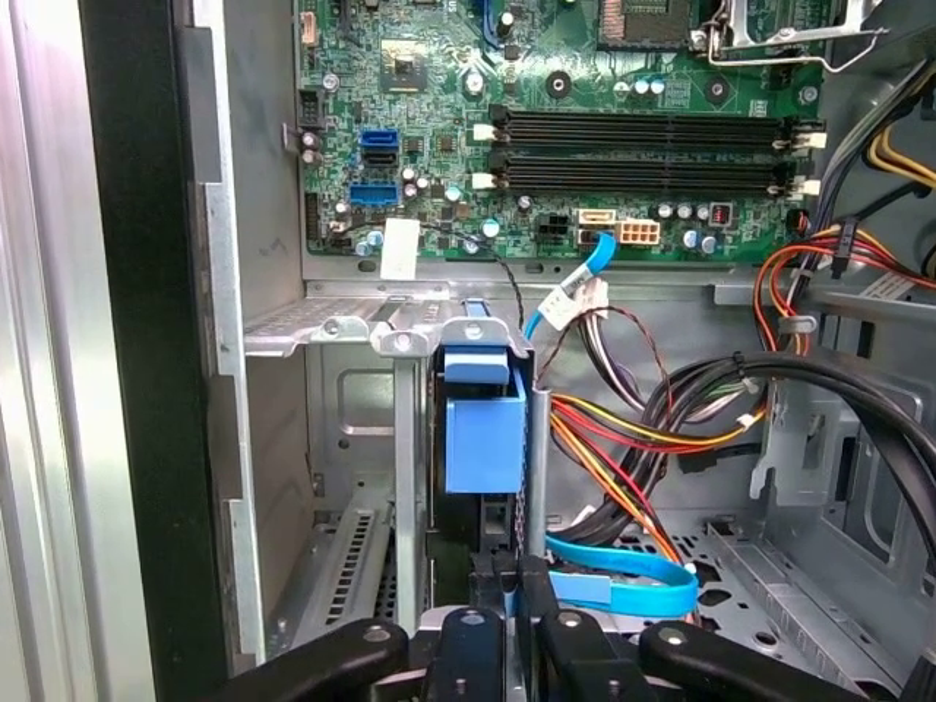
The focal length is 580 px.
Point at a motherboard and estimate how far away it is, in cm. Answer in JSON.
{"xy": [528, 127], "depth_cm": 26.4}
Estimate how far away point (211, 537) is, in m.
0.139
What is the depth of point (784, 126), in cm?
26.5
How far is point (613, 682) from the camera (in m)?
0.086
